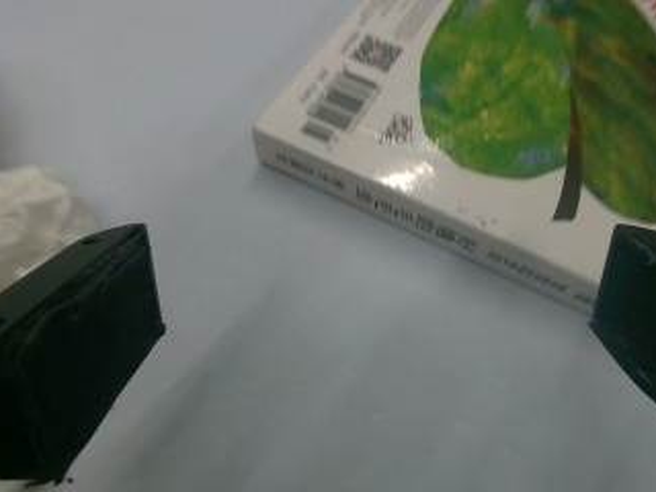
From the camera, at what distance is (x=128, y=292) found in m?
0.08

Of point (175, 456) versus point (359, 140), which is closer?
point (175, 456)

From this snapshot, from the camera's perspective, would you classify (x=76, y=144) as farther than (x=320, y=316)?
Yes

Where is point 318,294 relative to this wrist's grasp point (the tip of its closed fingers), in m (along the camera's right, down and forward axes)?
(-0.018, 0.012, 0.018)

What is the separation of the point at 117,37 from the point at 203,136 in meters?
0.06

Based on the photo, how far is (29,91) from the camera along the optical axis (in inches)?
6.44

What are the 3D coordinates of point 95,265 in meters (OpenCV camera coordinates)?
(-0.037, 0.003, 0.072)

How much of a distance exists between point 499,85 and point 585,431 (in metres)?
0.11

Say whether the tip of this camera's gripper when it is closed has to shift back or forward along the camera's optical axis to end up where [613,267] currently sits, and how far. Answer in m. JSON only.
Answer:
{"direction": "back", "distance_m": 0.036}

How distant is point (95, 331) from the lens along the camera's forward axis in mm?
69

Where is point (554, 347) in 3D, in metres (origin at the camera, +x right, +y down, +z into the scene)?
(0.064, 0.028, 0.121)

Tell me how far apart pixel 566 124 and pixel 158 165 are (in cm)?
13.3

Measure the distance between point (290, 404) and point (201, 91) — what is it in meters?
0.11

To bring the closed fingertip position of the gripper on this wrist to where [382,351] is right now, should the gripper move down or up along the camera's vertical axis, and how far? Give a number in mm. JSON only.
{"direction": "down", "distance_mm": 27}

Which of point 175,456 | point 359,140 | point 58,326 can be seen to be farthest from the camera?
point 359,140

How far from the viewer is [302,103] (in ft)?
0.46

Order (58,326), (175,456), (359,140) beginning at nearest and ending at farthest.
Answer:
(58,326), (175,456), (359,140)

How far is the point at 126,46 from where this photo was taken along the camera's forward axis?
174mm

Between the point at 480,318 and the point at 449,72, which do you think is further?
the point at 449,72

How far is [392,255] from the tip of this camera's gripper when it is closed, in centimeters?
2.4

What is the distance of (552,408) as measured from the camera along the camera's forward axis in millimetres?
114

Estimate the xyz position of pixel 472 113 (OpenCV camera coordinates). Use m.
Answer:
(0.046, -0.042, 0.140)

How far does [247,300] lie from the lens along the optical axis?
0.421 feet

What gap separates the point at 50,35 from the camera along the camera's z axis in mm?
176

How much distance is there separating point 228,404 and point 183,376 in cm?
1.5

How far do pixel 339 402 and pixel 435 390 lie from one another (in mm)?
26

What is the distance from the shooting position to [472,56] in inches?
5.99
